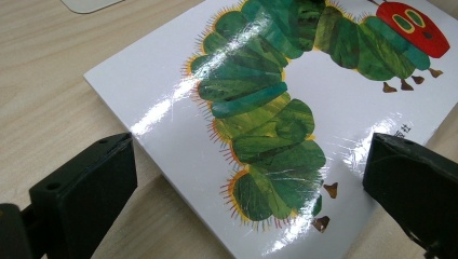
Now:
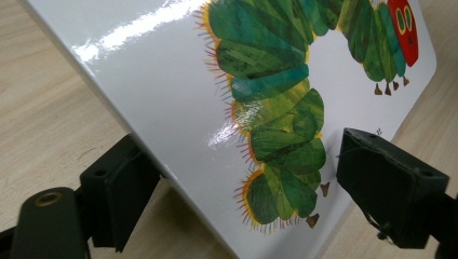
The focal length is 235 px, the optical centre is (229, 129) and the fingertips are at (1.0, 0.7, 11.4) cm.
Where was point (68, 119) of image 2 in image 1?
[80, 124]
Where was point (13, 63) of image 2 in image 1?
[26, 66]
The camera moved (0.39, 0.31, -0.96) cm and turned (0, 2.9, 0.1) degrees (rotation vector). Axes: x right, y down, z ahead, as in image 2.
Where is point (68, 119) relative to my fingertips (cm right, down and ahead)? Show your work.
Match in image 1: (80, 124)
Lens distortion: small
Without the rotation = (80, 124) rotated by (0, -2.9, -0.1) degrees = (63, 124)
Shift in x = 63 - 68 = -5 px, too small to triangulate
Estimated depth ≈ 12.0 cm
Right of the camera = (x - centre x) * depth / focal length = (68 - 229) * 12.0 / 235 = -8.2 cm
Down from the camera = (y - centre y) * depth / focal length = (119 - 129) * 12.0 / 235 = -0.5 cm
Offset = (right, down, depth) - fingertips = (-8.2, -0.5, 12.0) - (1.0, 0.7, 11.4) = (-9.2, -1.2, 0.6) cm
Would closing now pinch that exact spot? no
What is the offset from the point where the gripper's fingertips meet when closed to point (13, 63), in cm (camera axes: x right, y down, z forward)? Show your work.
Match in image 1: (26, 66)
Lens distortion: small
Without the rotation = (26, 66) rotated by (0, -2.9, -0.1) degrees = (4, 63)
Shift in x = 4 - 13 = -9 px, too small to triangulate
Estimated depth ≈ 12.9 cm
Right of the camera = (x - centre x) * depth / focal length = (13 - 229) * 12.9 / 235 = -11.9 cm
Down from the camera = (y - centre y) * depth / focal length = (63 - 129) * 12.9 / 235 = -3.6 cm
Offset = (right, down, depth) - fingertips = (-11.9, -3.6, 12.9) - (1.0, 0.7, 11.4) = (-12.9, -4.3, 1.5) cm
Would closing now pinch that exact spot? no
